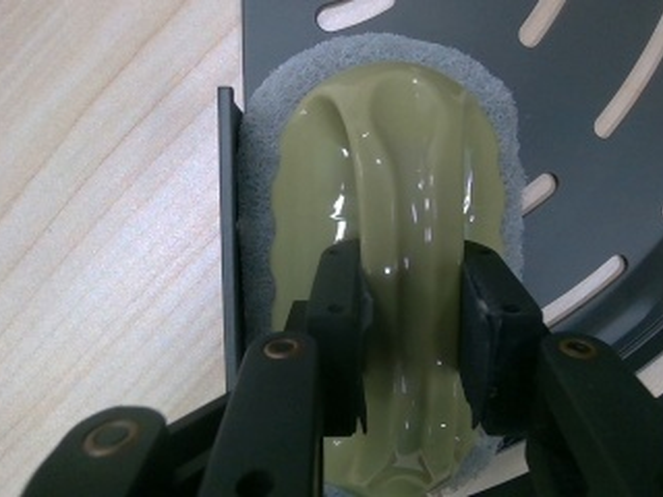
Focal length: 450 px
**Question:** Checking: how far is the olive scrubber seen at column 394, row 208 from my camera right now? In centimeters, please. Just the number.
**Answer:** 9.0

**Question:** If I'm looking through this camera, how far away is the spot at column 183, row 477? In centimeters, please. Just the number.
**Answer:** 6.2

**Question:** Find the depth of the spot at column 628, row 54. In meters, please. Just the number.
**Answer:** 0.144

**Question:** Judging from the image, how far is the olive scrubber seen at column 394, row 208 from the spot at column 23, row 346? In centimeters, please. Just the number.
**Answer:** 13.0

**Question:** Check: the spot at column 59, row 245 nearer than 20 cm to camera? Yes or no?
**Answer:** yes

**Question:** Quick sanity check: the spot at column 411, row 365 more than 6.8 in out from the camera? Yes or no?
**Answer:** no

